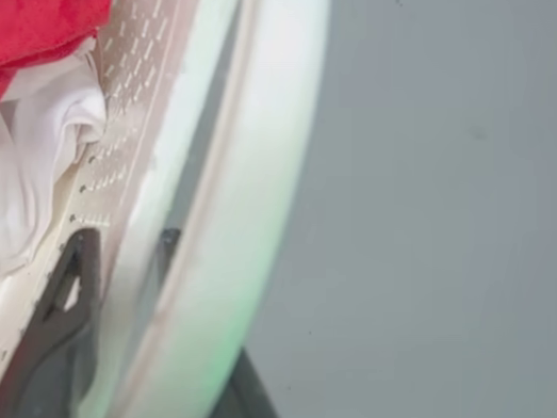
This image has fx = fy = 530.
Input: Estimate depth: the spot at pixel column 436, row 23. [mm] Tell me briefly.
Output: Looks like 414mm.
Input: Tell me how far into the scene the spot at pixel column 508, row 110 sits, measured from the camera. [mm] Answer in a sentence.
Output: It's about 426mm away.
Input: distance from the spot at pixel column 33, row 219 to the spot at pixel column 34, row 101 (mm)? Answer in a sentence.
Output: That's roughly 45mm.
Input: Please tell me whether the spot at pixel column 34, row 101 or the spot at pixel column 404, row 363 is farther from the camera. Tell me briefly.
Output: the spot at pixel column 404, row 363
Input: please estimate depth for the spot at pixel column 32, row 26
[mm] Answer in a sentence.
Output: I'd estimate 153mm.
